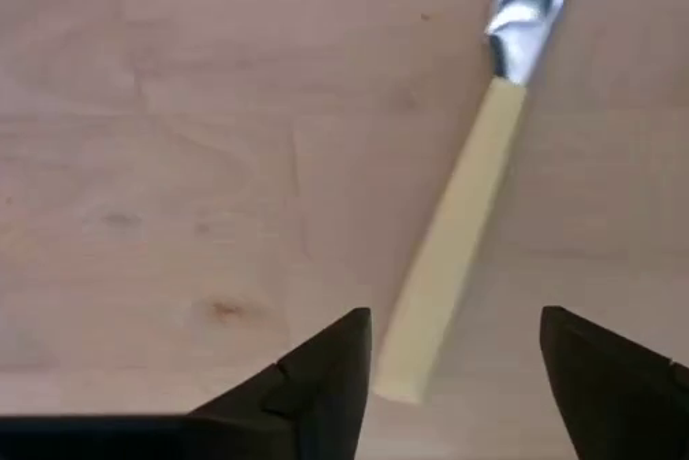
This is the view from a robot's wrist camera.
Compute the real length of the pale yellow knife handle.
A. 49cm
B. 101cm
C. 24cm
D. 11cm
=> D
